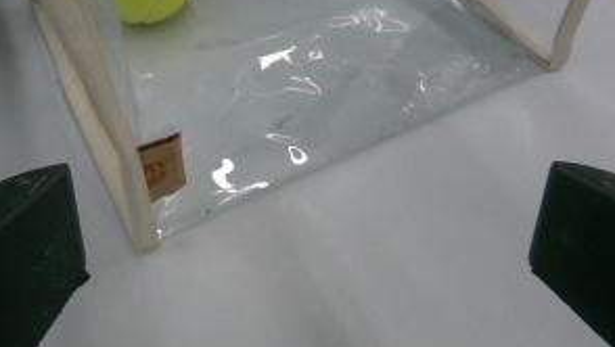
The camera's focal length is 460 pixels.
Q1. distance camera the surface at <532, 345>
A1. Around 178 mm.

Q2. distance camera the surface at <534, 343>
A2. Around 179 mm.

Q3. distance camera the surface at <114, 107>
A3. Around 131 mm.

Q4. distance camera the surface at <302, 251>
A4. Around 197 mm.

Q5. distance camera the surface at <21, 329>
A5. Around 67 mm.

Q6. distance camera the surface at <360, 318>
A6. Around 181 mm.

